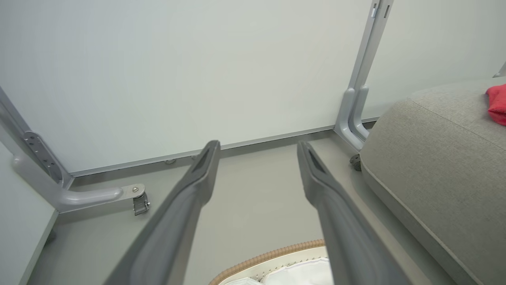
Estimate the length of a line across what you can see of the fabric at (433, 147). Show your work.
True size ≈ 38.5 cm
Edges: (433, 88), (433, 256)
Size in pixels = 256 - 88 = 168 px
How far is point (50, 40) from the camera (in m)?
0.37
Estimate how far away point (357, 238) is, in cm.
5.7
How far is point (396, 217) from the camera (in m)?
0.54
